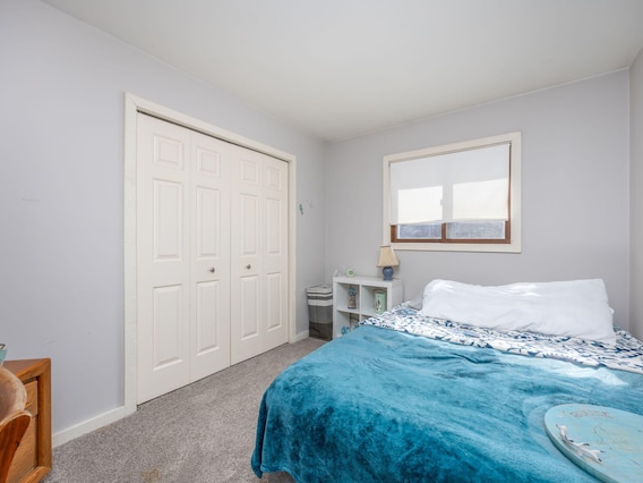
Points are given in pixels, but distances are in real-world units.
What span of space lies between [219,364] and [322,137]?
9.43 ft

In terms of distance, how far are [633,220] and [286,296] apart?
3086 mm

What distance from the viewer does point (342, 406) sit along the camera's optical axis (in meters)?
1.11

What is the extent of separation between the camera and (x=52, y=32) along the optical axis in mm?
1640

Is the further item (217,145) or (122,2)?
(217,145)

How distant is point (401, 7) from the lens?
5.33 ft

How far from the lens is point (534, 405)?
3.53 ft

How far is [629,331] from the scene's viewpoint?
2.21m

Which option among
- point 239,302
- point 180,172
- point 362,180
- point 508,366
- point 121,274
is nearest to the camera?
point 508,366

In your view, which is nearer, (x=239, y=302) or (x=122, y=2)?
(x=122, y=2)

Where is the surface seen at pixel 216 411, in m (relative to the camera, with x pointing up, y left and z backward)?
(-1.18, 0.73, -1.98)

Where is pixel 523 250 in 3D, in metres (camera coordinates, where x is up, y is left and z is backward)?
(-0.08, -1.83, -2.57)

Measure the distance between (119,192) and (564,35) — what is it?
10.2ft

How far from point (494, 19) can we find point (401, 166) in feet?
5.27

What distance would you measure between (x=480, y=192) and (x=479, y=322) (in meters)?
1.34

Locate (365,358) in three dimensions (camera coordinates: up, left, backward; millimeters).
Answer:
(-615, -229, -1487)

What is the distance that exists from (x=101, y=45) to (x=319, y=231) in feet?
8.62

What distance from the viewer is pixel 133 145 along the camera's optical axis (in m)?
1.97

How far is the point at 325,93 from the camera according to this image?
8.45 ft

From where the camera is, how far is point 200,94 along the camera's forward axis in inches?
93.3

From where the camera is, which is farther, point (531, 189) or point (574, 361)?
point (531, 189)

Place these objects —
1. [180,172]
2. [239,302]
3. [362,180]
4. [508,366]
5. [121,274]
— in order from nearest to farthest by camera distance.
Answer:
[508,366], [121,274], [180,172], [239,302], [362,180]

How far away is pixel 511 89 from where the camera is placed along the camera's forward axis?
248 cm
